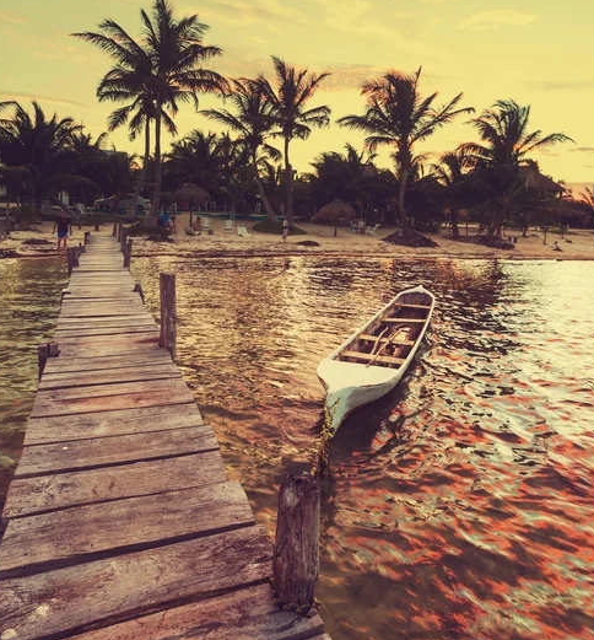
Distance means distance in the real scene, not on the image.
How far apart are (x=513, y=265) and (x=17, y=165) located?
35.6 m

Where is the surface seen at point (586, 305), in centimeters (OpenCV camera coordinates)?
(1043, -51, 1675)

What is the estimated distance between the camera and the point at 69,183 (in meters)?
34.4

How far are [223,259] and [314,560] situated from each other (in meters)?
23.6

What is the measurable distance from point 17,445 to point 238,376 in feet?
12.2

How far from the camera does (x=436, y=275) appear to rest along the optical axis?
23608 millimetres

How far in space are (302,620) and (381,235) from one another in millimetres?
41033

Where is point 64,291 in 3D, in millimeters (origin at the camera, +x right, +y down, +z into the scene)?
(-5328, -640, 10343)

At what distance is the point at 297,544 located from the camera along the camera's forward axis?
2.31 metres

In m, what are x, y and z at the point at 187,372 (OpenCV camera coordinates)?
(-2.03, 0.98, 8.36)

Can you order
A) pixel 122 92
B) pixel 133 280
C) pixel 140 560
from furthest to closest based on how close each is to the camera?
pixel 122 92
pixel 133 280
pixel 140 560

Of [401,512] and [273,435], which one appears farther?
[273,435]

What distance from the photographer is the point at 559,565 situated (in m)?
4.09

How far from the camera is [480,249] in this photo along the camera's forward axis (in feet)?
119

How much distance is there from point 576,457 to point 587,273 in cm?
2462

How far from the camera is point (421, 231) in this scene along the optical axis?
44.2 metres

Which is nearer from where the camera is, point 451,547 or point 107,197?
point 451,547

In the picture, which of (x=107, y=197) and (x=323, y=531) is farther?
(x=107, y=197)

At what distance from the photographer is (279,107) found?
1382 inches

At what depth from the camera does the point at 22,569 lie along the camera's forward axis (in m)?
2.50

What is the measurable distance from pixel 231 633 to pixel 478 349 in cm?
979

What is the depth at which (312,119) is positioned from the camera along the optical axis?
3526 cm

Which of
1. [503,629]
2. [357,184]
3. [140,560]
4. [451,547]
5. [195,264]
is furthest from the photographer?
[357,184]
